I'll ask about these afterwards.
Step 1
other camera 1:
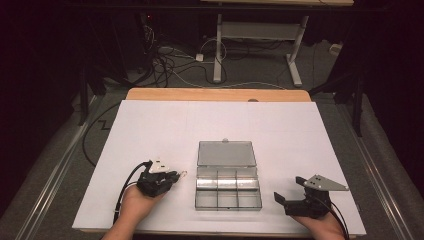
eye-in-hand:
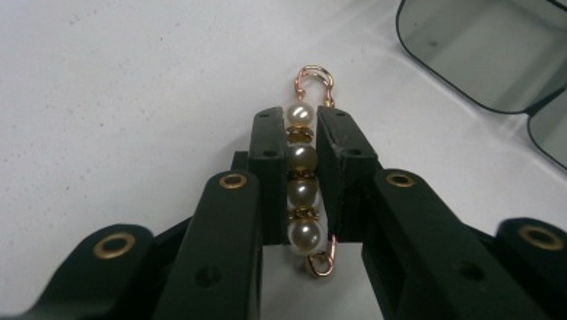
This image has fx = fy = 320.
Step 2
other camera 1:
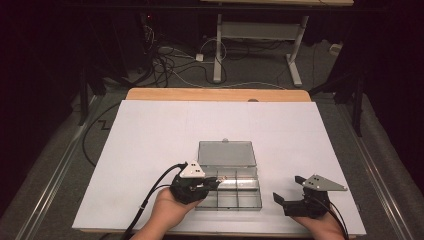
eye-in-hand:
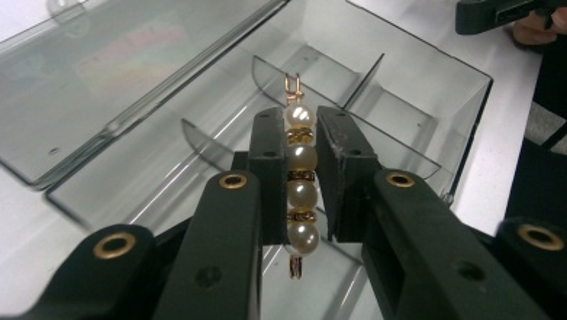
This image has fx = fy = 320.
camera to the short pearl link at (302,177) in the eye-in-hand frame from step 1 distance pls 9.3 centimetres.
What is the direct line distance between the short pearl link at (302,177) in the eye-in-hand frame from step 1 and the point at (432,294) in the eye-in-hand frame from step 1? 5.2 centimetres.
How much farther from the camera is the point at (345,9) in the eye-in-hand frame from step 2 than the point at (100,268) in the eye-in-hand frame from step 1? 14.0 centimetres.
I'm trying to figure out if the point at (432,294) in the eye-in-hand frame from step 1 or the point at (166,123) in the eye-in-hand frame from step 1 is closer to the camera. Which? The point at (432,294) in the eye-in-hand frame from step 1.
